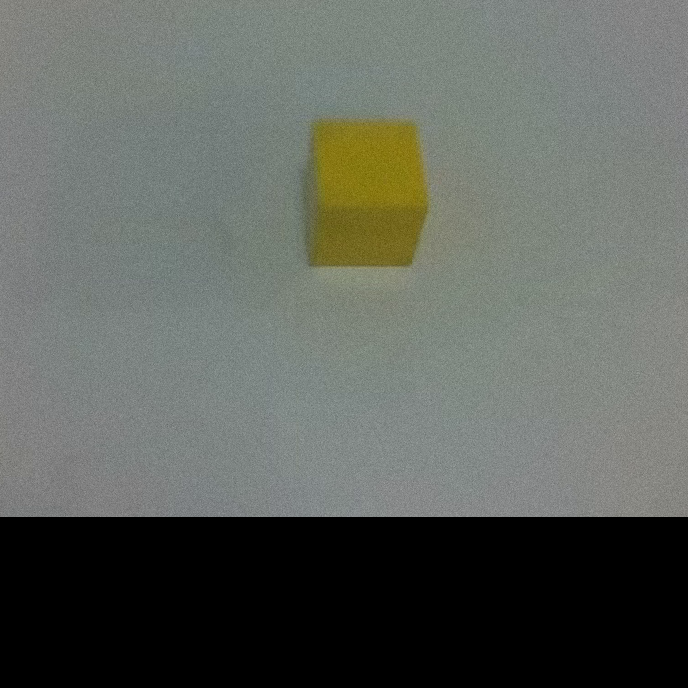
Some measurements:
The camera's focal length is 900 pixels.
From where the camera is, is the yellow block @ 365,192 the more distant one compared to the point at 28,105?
Nope.
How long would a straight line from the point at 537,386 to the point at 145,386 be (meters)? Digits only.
0.150
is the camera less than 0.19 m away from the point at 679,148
Nope.
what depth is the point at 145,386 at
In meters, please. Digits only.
0.348
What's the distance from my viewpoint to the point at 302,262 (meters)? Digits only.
0.377
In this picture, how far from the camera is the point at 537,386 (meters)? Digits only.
0.356
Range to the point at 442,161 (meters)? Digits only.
0.405
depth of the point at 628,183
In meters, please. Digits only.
0.404
